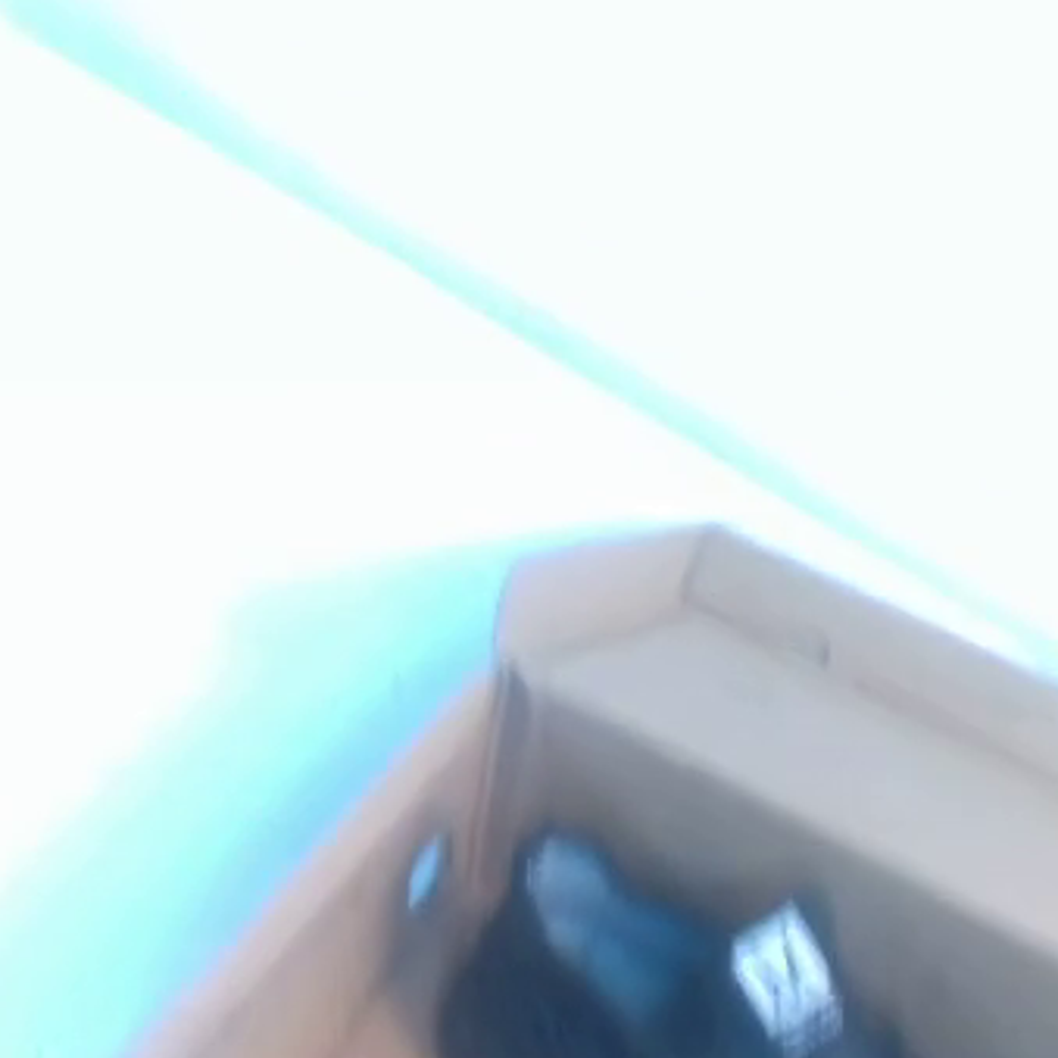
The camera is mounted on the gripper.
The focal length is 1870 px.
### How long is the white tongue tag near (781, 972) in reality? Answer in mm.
41 mm.

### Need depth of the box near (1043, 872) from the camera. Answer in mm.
689 mm.

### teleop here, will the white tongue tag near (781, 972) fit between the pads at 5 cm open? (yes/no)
Yes.

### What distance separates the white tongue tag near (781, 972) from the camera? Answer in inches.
23.6 in.

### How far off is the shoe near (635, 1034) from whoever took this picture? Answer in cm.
61.7 cm.

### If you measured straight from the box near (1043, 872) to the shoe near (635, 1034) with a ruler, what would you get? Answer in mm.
168 mm.

